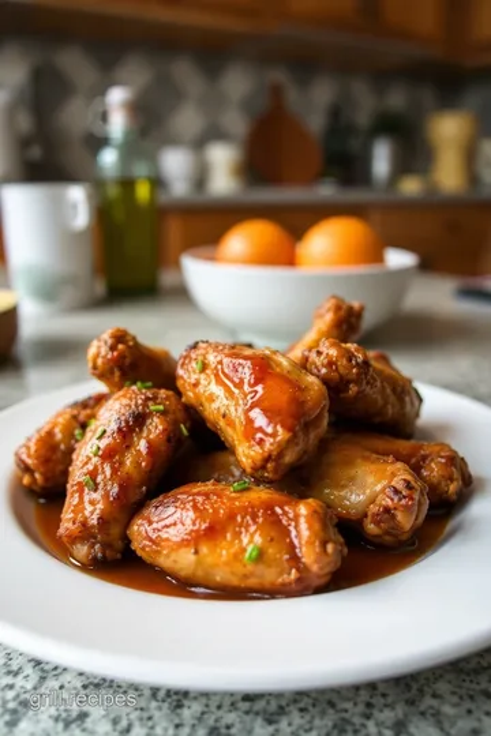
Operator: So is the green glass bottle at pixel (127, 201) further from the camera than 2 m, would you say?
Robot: no
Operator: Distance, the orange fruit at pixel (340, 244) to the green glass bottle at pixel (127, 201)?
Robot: 0.281 m
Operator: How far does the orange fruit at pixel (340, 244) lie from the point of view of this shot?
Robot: 0.934 m
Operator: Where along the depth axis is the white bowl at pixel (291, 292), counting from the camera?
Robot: 0.893 m
